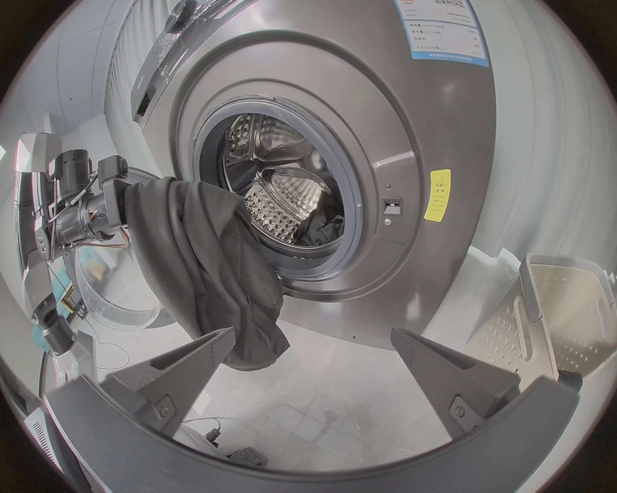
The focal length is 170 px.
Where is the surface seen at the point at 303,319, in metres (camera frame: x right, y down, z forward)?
(-0.018, 0.228, 0.499)

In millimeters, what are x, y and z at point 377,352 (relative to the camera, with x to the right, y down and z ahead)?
(207, 326, 440)

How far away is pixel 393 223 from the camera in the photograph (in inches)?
7.17

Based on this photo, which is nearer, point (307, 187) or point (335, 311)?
point (335, 311)

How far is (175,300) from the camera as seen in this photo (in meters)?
0.151

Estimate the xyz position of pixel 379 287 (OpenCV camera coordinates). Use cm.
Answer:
(11.5, 6.8, 25.9)

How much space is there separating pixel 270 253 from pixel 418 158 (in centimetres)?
34.5

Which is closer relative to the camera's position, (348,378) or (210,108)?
(210,108)

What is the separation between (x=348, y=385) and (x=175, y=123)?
732 millimetres

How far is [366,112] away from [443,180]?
94mm

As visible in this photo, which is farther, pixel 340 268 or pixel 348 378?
pixel 348 378

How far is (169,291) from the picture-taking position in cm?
14.7

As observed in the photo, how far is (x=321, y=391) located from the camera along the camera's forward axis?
1.275 feet

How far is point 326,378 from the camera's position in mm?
418

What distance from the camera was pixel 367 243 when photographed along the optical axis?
218mm

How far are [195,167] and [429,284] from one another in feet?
1.435

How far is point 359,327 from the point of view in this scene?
0.390 metres

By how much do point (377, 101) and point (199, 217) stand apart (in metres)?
0.220

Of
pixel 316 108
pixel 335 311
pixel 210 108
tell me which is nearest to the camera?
pixel 316 108

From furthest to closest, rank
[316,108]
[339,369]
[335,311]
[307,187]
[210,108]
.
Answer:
[307,187]
[339,369]
[335,311]
[210,108]
[316,108]

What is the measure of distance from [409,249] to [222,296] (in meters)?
0.250

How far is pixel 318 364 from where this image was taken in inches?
18.00

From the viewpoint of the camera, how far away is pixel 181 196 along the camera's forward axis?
0.168 m
